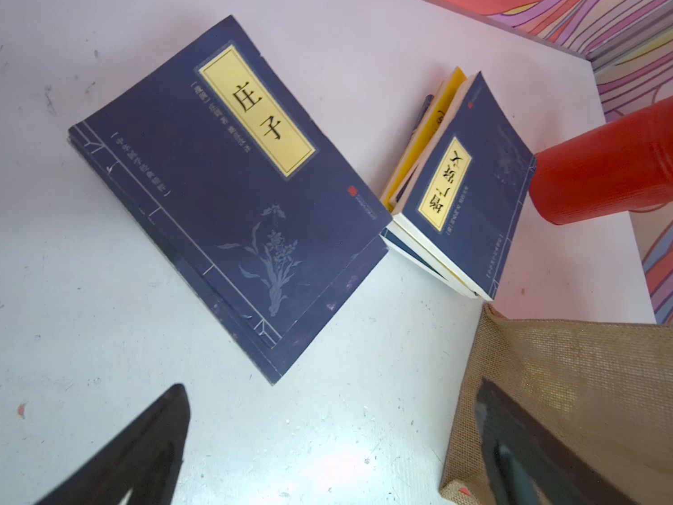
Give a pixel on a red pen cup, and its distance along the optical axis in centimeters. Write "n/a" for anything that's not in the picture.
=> <625, 171>, 34.1 cm
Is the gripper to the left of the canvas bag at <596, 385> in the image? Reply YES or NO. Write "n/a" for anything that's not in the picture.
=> YES
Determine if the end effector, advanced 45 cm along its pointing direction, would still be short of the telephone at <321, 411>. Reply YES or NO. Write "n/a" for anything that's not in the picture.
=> n/a
